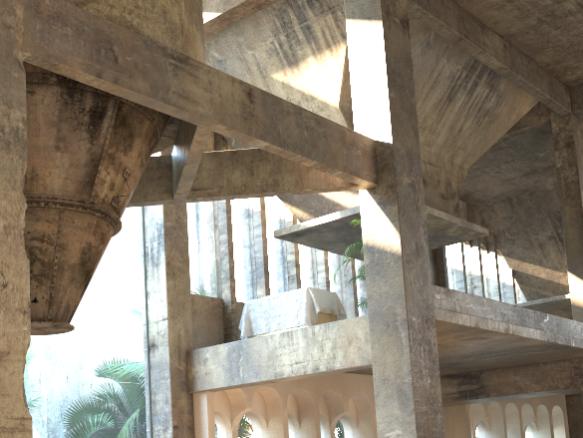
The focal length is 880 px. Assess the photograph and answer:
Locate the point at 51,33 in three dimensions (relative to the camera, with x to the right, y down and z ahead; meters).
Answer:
(-2.21, -1.69, 8.31)

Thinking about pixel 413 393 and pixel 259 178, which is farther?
pixel 259 178

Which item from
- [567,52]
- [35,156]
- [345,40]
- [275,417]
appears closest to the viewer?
[35,156]

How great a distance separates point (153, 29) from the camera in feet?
31.3

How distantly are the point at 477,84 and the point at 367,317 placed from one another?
659 centimetres

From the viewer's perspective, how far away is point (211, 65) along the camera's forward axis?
52.0 feet

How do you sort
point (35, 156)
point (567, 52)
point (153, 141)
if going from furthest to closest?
point (567, 52), point (153, 141), point (35, 156)

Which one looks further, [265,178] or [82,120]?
[265,178]

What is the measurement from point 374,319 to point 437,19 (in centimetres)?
534

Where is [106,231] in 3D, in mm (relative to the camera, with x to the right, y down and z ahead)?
(-2139, 149, 10111)

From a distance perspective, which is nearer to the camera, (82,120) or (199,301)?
(82,120)

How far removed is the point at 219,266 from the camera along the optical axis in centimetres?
1598

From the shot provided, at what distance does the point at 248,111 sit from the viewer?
408 inches

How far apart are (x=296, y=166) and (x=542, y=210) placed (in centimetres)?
1310

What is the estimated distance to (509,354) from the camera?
16298 mm

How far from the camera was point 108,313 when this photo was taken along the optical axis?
2280 inches

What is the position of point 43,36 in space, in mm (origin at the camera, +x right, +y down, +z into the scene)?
(-2268, -1645, 8231)

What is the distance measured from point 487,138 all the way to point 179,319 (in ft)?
24.9

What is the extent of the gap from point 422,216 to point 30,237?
5529 mm

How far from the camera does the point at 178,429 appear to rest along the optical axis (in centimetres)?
1405

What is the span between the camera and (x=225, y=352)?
14.0 metres

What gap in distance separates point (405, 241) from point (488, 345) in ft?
13.1

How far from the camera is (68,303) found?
9.79m
